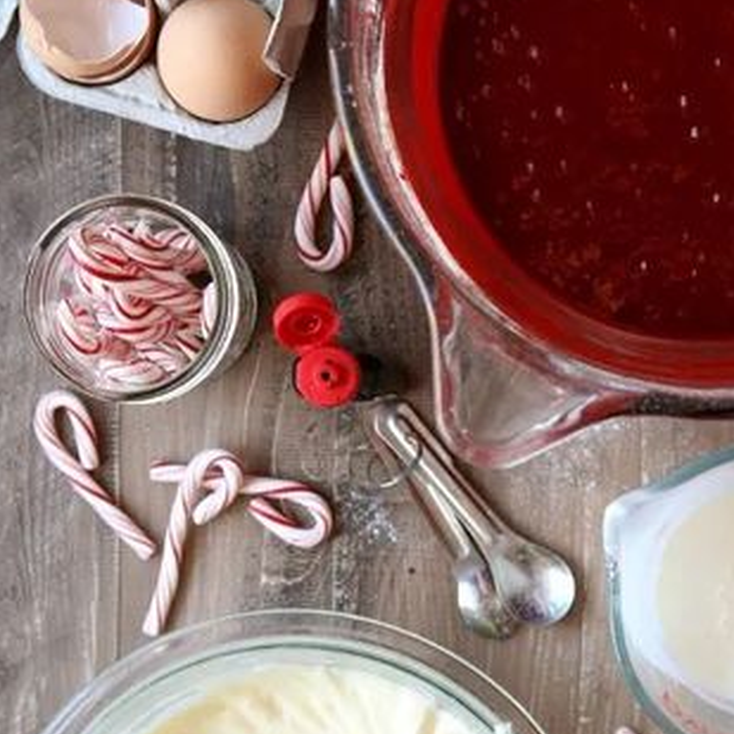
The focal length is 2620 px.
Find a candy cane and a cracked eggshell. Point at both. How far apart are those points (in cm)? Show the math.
Candy cane: at (188, 509), depth ≈ 94.2 cm
Cracked eggshell: at (89, 22), depth ≈ 93.0 cm
Difference in the image plane ≈ 17.6 cm
Depth difference = 94.2 − 93.0 = 1.2 cm
Distance = √(difference in the image plane² + depth difference²) = √(17.6² + 1.2²) = 17.6 cm
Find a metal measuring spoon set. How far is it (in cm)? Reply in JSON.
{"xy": [473, 533], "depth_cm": 93.6}
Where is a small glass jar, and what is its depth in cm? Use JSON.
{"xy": [207, 276], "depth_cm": 93.4}
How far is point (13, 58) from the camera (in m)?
0.947
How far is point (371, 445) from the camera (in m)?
0.942
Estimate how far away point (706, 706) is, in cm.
91.1
